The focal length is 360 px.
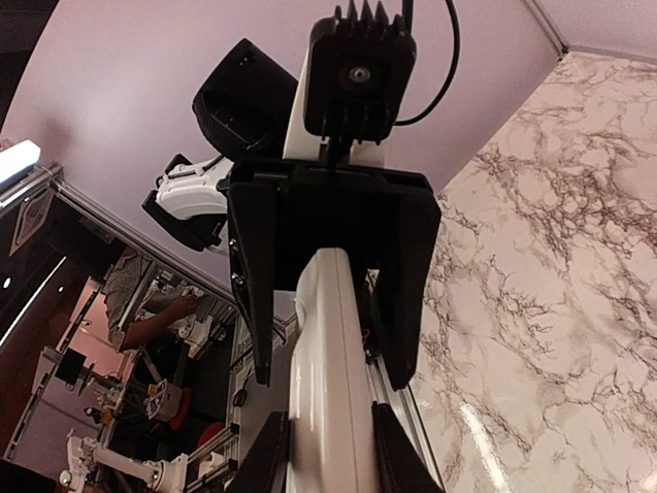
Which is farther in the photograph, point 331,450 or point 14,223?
point 14,223

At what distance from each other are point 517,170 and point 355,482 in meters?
0.638

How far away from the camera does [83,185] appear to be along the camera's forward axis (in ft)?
2.255

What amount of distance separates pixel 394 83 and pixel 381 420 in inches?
4.16

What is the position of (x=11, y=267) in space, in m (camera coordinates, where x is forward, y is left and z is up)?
(3.255, 4.014, -0.279)

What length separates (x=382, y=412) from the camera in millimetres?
86

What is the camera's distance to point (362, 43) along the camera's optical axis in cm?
10.1

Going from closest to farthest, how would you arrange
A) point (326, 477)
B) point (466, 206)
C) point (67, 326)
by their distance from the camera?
point (326, 477) < point (466, 206) < point (67, 326)

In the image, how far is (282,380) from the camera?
806mm

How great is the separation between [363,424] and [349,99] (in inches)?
4.16

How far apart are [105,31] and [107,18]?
29 mm

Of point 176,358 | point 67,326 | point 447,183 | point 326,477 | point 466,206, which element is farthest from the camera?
point 67,326

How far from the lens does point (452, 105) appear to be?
710 mm

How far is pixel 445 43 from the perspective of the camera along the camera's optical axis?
0.641 metres

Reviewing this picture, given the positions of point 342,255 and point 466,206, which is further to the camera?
point 466,206

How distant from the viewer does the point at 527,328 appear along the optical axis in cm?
40.9

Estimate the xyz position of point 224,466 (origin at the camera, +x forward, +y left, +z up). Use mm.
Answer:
(723, 249, -534)

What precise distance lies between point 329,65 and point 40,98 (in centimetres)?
84.3

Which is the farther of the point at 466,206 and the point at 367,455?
the point at 466,206

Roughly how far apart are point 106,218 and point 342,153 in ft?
2.533

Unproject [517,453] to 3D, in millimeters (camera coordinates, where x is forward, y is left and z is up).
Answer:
(322, -218, -237)

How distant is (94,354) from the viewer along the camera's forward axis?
3009mm

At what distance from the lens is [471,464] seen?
35.7 centimetres
